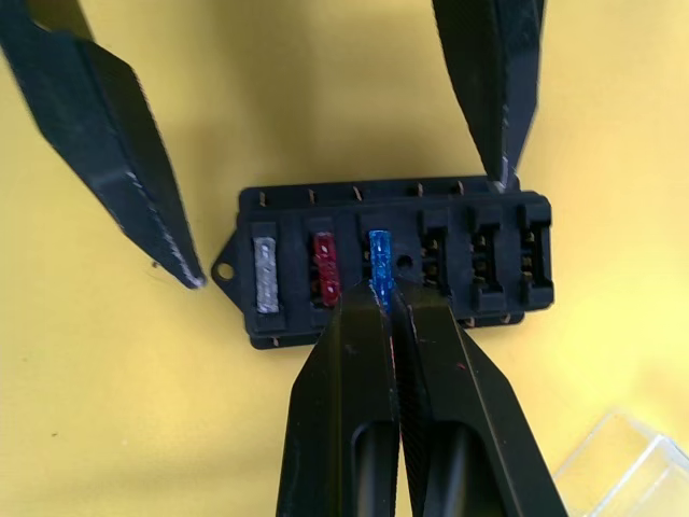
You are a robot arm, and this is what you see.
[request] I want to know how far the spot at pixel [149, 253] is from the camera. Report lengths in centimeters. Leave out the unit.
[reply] 8.5
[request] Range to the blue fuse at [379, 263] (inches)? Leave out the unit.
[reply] 4.3
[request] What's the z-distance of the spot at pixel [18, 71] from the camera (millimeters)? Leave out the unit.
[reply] 69
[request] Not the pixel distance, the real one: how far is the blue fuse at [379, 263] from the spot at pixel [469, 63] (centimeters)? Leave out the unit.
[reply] 5.0
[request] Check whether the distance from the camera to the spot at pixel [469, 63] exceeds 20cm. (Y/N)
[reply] N
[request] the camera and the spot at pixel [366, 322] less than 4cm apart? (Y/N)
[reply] N
